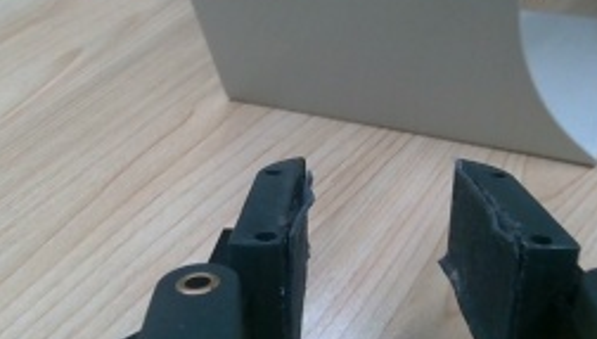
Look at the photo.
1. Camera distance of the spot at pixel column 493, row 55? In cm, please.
Roughly 14.2 cm.
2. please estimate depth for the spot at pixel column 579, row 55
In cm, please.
Roughly 19.0 cm.
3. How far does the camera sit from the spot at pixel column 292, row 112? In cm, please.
Roughly 19.8 cm.
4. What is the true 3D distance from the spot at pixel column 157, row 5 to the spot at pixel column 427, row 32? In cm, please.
Roughly 18.3 cm.
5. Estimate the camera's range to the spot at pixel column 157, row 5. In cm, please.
Roughly 28.2 cm.
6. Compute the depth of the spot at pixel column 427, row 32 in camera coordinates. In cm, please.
Roughly 14.6 cm.
